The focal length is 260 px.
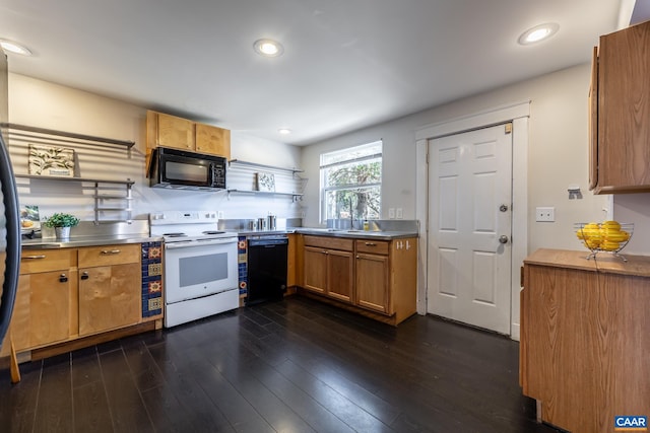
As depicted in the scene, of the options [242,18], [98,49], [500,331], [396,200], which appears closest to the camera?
[242,18]

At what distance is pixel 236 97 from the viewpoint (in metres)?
2.65

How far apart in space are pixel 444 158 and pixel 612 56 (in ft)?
5.10

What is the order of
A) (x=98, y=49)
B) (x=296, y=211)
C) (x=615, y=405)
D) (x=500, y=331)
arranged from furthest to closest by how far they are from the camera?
(x=296, y=211) > (x=500, y=331) > (x=98, y=49) > (x=615, y=405)

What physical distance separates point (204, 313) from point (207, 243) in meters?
0.74

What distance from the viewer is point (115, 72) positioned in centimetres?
218

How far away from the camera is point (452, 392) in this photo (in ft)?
5.32

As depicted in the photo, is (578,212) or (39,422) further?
(578,212)

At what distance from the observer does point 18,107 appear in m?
2.26

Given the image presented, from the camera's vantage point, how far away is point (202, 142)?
10.0ft

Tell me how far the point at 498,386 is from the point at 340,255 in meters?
1.77

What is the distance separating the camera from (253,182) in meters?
3.86

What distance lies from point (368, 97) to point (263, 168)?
196 centimetres

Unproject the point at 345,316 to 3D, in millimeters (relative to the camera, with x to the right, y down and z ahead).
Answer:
(228, 1102, 2863)

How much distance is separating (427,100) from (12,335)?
3861 millimetres

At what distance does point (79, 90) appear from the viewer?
99.3 inches

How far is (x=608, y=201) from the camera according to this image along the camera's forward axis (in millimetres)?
1736

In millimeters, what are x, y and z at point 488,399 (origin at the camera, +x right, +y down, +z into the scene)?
(977, 1095, 1565)

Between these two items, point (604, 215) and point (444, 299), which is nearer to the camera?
point (604, 215)

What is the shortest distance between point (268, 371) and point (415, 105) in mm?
2852

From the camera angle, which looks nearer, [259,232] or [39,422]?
[39,422]

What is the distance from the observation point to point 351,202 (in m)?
3.77

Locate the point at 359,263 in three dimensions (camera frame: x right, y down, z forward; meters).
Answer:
(0.37, 0.51, 2.86)
